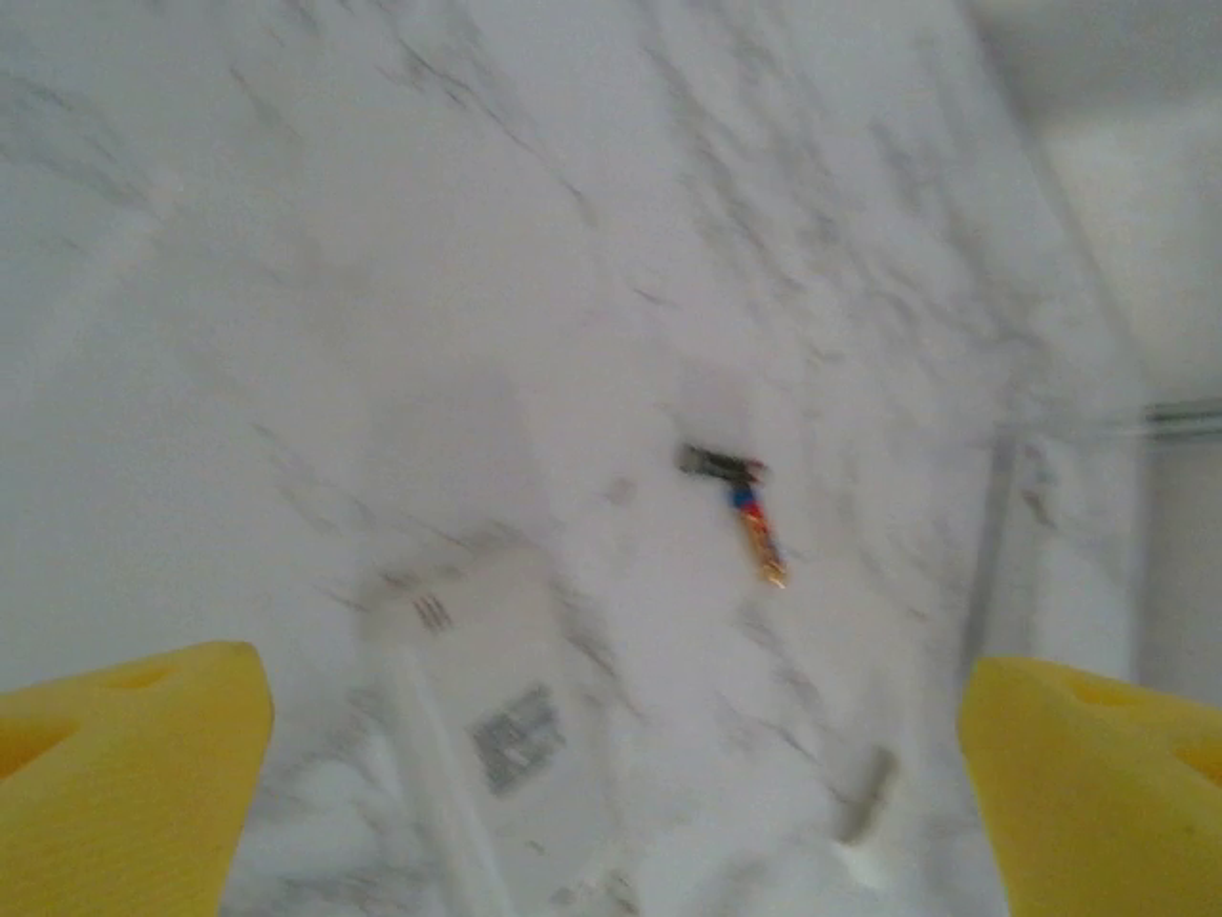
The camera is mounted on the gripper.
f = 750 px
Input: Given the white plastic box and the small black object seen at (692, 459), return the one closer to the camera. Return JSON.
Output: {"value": "white plastic box"}
